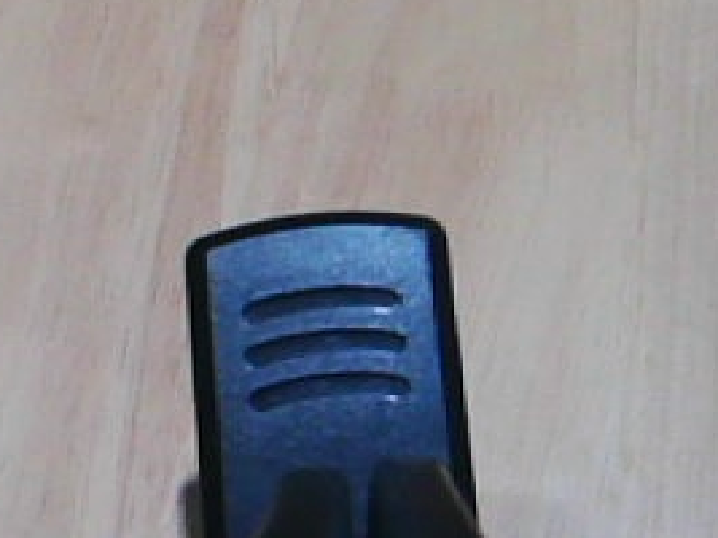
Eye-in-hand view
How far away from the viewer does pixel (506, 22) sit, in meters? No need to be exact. Looks like 0.28 meters.
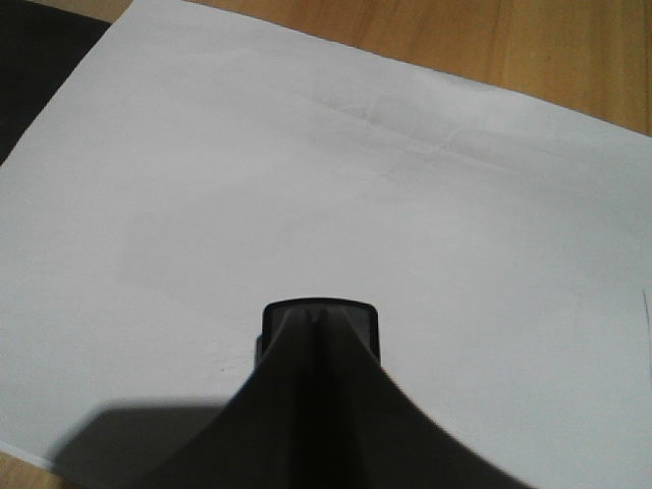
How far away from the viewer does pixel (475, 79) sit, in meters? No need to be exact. Looks like 0.24 meters.
